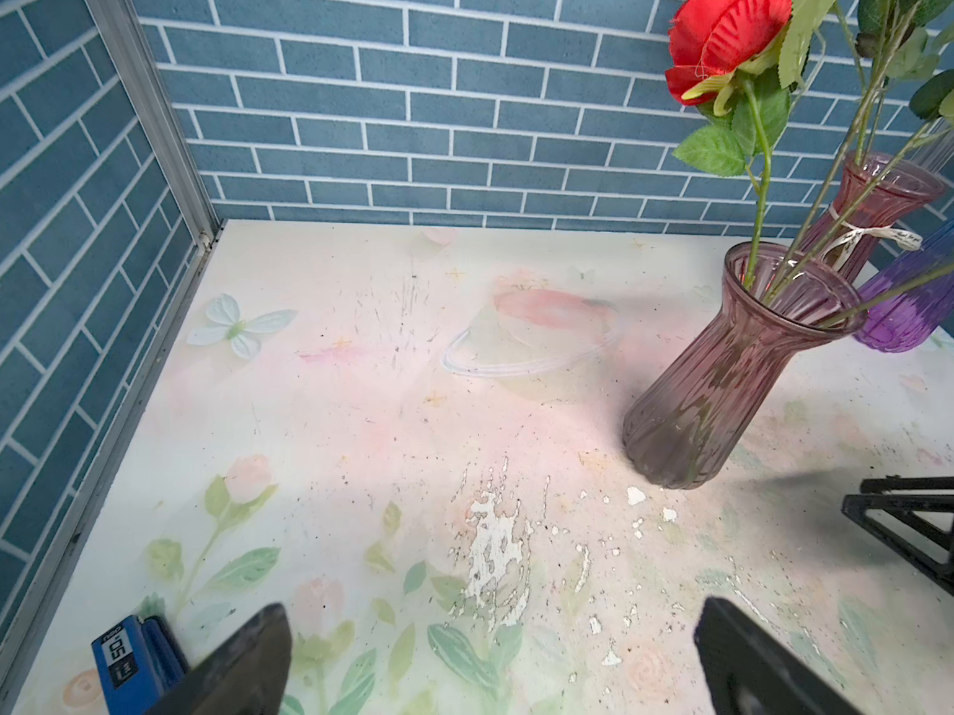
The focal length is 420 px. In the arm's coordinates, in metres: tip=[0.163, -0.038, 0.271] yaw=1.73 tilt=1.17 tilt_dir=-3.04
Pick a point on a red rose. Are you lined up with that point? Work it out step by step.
Red rose: pixel (733, 16)
Where the gripper would land, going straight down: (434, 713)
Error right in the image ≈ 0.145 m
Error up in the image ≈ 0.304 m
Image right, in the arm's axes = (cos(yaw), sin(yaw)) = (cos(1.73), sin(1.73)) = (-0.159, 0.987)
Image up, in the arm's axes = (-sin(yaw), cos(yaw)) = (-0.987, -0.159)
Move = error right × image right + error up × image up = 0.145 × (-0.159, 0.987) + 0.304 × (-0.987, -0.159) = (-0.323, 0.095) m
Target = tip + move = (0.163, -0.038) + (-0.323, 0.095) = (-0.160, 0.057) m
Length of the move = √((-0.323)² + 0.095²) = 0.337 m
Lined up (within 0.02 m)? 0.337 ≥ 0.02, so no
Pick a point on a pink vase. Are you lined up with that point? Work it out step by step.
Pink vase: pixel (688, 419)
Where the gripper would land, going straight down: (434, 713)
Error right in the image ≈ 0.209 m
Error up in the image ≈ 0.193 m
Image right, in the arm's axes = (cos(yaw), sin(yaw)) = (cos(1.73), sin(1.73)) = (-0.159, 0.987)
Image up, in the arm's axes = (-sin(yaw), cos(yaw)) = (-0.987, -0.159)
Move = error right × image right + error up × image up = 0.209 × (-0.159, 0.987) + 0.193 × (-0.987, -0.159) = (-0.224, 0.176) m
Target = tip + move = (0.163, -0.038) + (-0.224, 0.176) = (-0.061, 0.138) m
Length of the move = √((-0.224)² + 0.176²) = 0.285 m
Lined up (within 0.02 m)? 0.285 ≥ 0.02, so no
